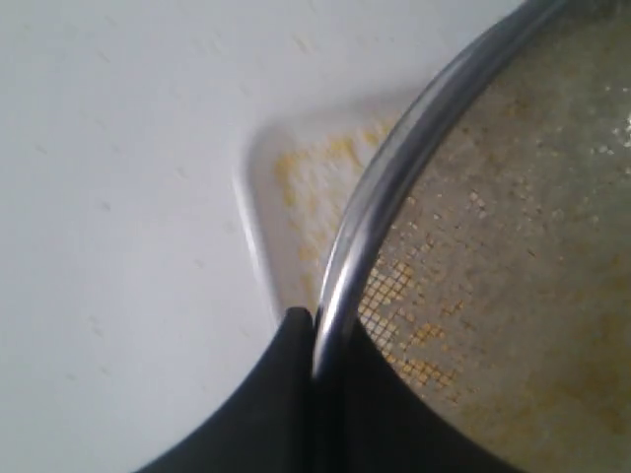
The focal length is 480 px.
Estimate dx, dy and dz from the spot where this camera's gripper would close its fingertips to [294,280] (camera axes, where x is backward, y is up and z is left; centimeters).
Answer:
(-10.4, 0.1, 1.1)

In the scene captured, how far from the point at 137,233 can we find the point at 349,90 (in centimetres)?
11.9

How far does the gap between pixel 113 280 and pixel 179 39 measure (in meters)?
0.116

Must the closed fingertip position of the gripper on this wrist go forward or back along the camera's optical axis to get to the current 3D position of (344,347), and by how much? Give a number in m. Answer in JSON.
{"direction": "back", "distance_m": 0.028}

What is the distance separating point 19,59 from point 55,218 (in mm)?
76

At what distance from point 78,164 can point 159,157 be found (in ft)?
0.123

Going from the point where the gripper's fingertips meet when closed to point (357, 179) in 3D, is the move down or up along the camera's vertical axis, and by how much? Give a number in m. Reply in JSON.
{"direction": "up", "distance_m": 0.048}

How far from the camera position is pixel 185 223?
0.228 metres

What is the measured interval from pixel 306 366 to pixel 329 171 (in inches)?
5.68

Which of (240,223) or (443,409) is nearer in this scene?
(443,409)

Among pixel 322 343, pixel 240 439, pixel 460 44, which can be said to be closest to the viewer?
pixel 240 439

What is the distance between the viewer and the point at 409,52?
8.92 inches

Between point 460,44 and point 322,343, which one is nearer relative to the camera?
point 322,343

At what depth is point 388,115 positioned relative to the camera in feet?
0.737

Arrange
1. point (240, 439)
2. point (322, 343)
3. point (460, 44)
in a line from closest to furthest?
point (240, 439) → point (322, 343) → point (460, 44)

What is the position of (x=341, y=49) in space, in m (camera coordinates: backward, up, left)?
(-0.226, 0.077, -0.013)

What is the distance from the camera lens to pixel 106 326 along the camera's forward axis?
228mm

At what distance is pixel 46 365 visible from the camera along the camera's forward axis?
0.750 feet

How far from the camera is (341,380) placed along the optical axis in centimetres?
8.4

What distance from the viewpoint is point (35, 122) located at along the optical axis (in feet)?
0.748

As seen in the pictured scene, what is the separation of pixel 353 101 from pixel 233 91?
5.6 centimetres

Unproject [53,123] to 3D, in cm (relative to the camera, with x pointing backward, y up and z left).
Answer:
(-22.8, 4.2, 12.1)

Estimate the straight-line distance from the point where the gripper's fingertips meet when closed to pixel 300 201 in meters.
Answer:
0.111

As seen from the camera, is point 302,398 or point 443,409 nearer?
point 302,398

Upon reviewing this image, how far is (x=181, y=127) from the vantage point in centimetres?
22.8

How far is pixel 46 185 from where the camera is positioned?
0.749ft

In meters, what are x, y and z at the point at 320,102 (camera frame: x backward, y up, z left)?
(-0.225, 0.052, -0.003)
